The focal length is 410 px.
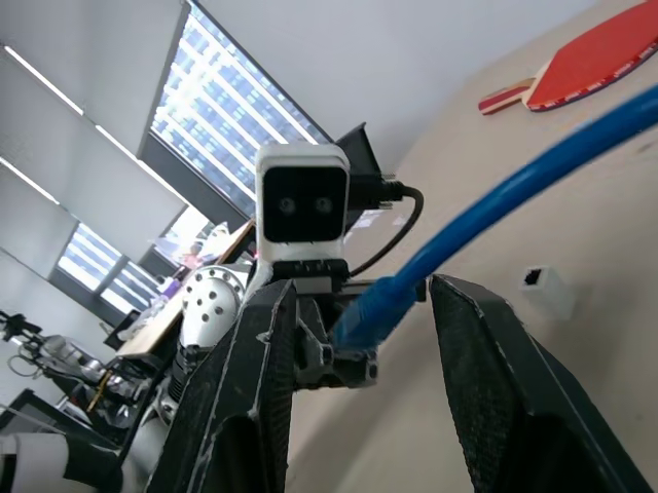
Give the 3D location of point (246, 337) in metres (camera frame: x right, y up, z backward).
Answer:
(-0.013, -0.016, -0.071)

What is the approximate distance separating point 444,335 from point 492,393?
24 millimetres

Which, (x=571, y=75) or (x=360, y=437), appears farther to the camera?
(x=571, y=75)

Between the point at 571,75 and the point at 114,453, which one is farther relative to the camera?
the point at 571,75

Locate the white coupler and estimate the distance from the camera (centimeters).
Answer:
(545,290), 25.0 centimeters

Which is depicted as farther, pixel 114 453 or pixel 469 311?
pixel 114 453

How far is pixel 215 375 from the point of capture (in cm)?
6.4

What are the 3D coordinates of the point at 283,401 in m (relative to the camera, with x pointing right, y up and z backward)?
(-0.007, -0.027, -0.071)

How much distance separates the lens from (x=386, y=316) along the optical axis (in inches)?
4.29

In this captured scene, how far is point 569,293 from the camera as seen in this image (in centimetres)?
25.4

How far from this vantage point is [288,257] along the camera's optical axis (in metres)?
0.23

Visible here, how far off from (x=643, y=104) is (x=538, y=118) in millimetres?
463

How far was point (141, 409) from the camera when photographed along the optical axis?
0.35 metres

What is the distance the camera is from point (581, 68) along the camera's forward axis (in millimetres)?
449

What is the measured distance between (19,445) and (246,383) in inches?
13.69

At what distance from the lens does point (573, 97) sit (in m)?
0.42

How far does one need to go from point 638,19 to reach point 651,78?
0.13 meters

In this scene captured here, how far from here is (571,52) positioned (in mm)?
493
